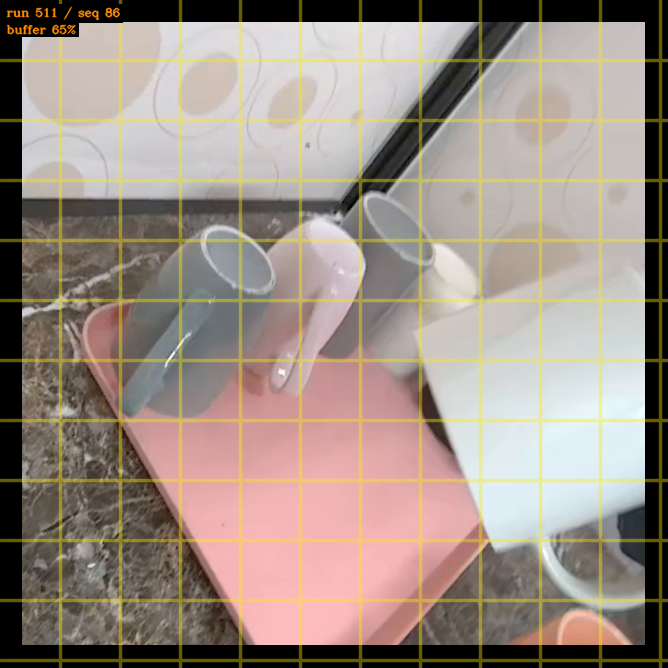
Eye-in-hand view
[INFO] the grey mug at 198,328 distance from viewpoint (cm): 36.9
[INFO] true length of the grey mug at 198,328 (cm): 12.1
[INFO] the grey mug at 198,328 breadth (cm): 7.2
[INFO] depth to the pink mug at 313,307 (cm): 44.7
